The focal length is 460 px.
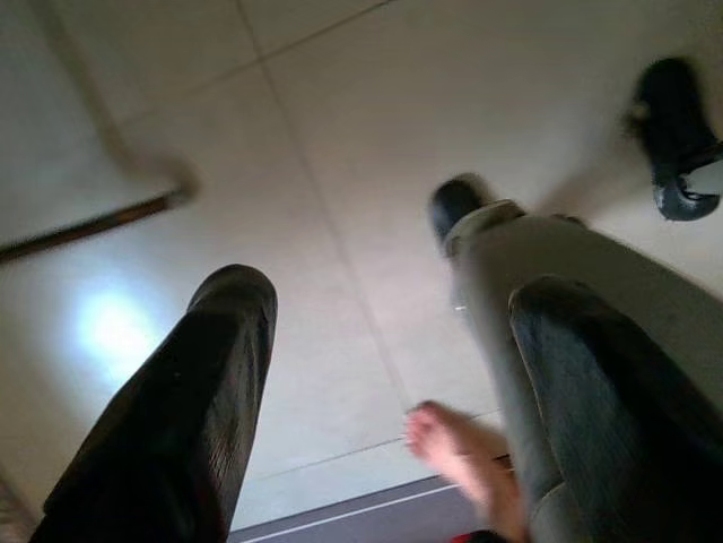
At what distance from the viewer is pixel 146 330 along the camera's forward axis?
0.645 metres

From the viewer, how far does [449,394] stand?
67.7 cm

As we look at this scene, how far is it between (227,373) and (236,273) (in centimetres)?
3.4

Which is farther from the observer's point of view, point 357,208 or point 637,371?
point 357,208

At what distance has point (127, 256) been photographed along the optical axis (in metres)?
0.605

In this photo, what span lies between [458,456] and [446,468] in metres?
0.027

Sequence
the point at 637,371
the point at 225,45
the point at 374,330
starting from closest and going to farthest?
the point at 637,371
the point at 225,45
the point at 374,330

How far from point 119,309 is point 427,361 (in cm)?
44.4

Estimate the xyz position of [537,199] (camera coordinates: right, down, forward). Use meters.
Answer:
(0.215, -0.089, 0.565)

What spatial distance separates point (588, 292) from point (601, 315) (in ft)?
0.045

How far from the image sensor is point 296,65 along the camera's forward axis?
1.724ft

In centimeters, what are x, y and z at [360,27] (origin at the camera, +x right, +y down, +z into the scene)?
(-0.5, -27.7, 51.2)

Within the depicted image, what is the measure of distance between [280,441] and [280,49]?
55.3 centimetres

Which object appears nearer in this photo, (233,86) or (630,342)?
(630,342)

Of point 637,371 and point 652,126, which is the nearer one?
point 637,371

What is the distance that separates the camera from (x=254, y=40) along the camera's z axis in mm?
519

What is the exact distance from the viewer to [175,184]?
1.861 feet

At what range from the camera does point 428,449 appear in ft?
2.219

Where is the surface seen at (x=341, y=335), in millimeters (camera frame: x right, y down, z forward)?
(-34, 91, 645)

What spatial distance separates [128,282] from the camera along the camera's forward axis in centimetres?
61.8

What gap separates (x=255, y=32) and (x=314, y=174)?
0.568ft

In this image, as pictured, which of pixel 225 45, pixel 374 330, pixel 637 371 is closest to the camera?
pixel 637 371

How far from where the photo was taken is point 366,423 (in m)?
0.691
